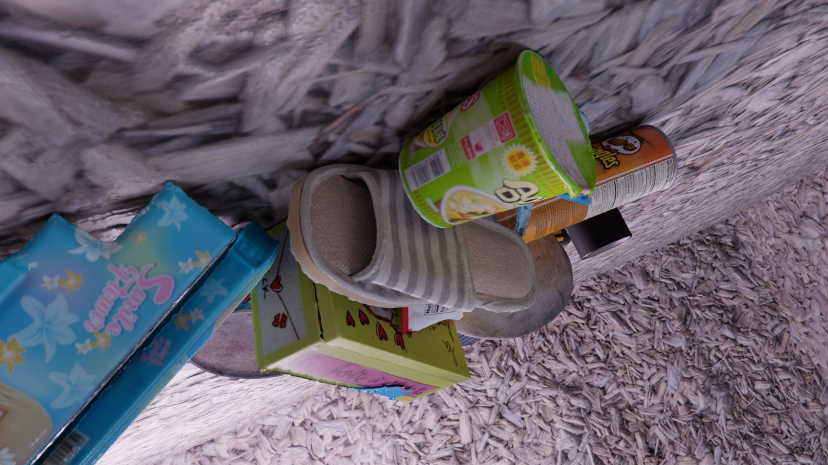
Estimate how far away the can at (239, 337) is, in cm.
56.7
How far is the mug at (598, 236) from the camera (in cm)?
87.6
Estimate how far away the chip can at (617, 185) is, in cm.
62.6
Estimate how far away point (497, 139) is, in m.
0.354
